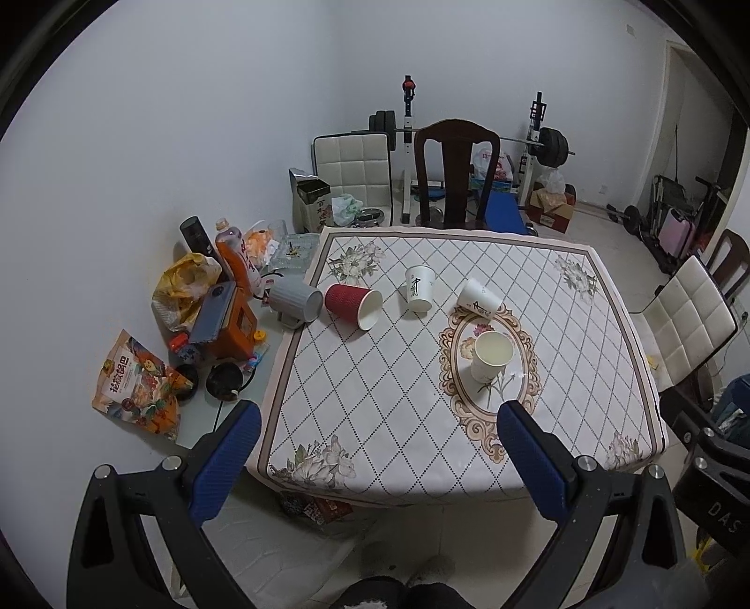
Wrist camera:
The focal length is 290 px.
(1) What's the end-to-end length of the white paper cup seen at (x=477, y=299)? I need it in inches.
Solution: Approx. 3.5 in
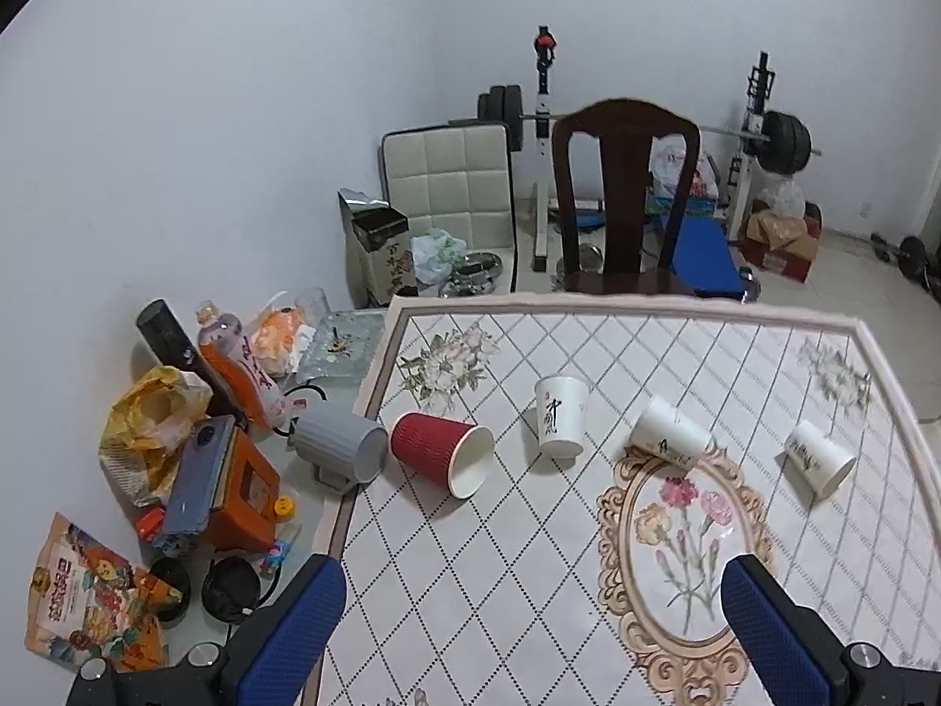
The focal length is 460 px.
(2) What's the end-to-end length of the red paper cup seen at (x=454, y=454)? I need it in inches.
Solution: Approx. 5.0 in
